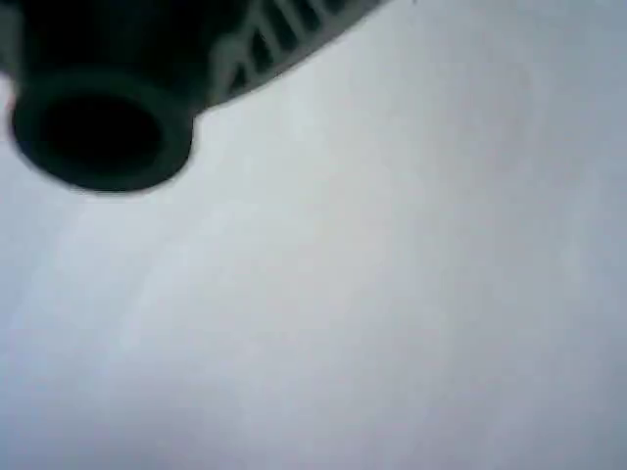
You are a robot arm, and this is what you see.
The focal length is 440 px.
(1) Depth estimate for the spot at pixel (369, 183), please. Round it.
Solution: 8 inches
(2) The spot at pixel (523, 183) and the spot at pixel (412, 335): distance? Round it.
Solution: 4 inches
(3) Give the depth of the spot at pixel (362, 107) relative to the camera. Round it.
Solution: 8 inches
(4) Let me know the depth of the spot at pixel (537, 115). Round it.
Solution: 8 inches
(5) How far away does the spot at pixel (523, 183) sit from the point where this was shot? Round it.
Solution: 8 inches
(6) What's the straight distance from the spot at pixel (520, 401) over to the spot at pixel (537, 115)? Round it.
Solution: 6 inches
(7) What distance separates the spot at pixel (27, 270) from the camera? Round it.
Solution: 9 inches
